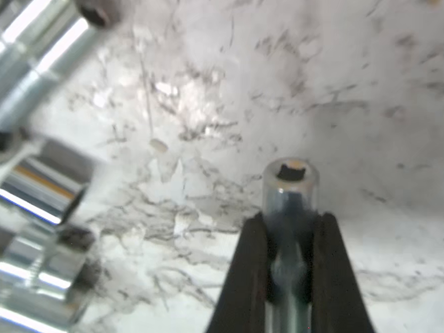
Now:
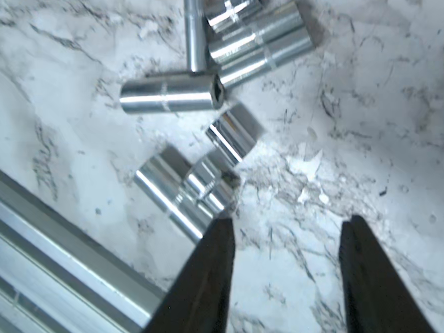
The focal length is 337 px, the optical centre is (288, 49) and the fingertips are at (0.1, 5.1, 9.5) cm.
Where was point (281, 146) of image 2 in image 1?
[126, 174]
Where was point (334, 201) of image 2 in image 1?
[219, 218]
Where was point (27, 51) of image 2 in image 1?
out of view
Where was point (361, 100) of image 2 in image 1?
[207, 78]
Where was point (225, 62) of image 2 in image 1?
out of view
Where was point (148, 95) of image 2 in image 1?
out of view
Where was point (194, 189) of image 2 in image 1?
[13, 278]
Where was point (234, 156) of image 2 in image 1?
[45, 219]
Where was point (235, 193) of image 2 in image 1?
[91, 251]
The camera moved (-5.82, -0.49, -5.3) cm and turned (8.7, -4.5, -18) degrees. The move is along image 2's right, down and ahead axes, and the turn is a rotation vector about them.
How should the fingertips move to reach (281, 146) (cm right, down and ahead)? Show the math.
In image 1: (126, 174)
Lens distortion: small
With the camera's turn undone = (126, 174) rotated by (-8.7, 4.5, 18) degrees = (110, 174)
Shift in x = 110 − 281 = -171 px
Pixels from centre = 110 − 288 = -178 px
Depth = (focal length × move right − pixels from centre × move ahead) ÷ shift = (337 × (-5.82) − (-178) × (-5.3)) ÷ (-171) = (-1961.34 − 943.4) ÷ (-171) = -2904.74 ÷ (-171) = 17.0 cm
Right of the camera ≈ -0.3 cm
Down from the camera ≈ 4.5 cm
From the fingertips = (right, down, depth) − fingertips = (-0.3, 4.5, 17.0) − (0.1, 5.1, 9.5) = (-0.4, -0.6, 7.5) cm
Between the fingers? no
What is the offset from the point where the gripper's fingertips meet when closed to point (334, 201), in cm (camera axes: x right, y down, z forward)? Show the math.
In image 1: (219, 218)
Lens distortion: small
With the camera's turn undone = (219, 218) rotated by (-8.7, 4.5, 18) degrees = (181, 254)
Shift in x = 181 − 334 = -153 px
Pixels from centre = 181 − 288 = -107 px
Depth = (focal length × move right − pixels from centre × move ahead) ÷ shift = (337 × (-5.82) − (-107) × (-5.3)) ÷ (-153) = (-1961.34 − 567.1) ÷ (-153) = -2528.44 ÷ (-153) = 16.5 cm
Right of the camera ≈ 2.3 cm
Down from the camera ≈ 6.9 cm
From the fingertips = (right, down, depth) − fingertips = (2.3, 6.9, 16.5) − (0.1, 5.1, 9.5) = (2.2, 1.8, 7.0) cm
Between the fingers? no
